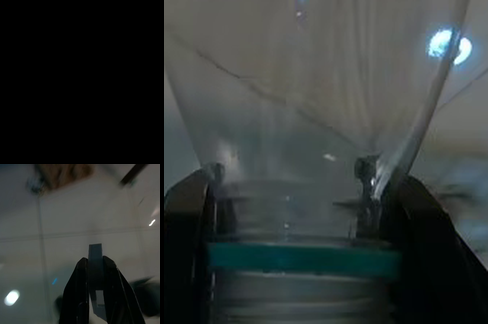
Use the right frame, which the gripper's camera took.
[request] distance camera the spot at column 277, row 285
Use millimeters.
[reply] 84
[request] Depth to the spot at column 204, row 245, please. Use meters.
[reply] 0.086
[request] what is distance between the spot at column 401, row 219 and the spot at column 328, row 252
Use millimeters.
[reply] 14
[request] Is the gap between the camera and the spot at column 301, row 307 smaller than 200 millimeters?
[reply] Yes.
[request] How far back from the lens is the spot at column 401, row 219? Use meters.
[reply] 0.089
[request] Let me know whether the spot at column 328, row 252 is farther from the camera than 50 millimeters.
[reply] Yes.
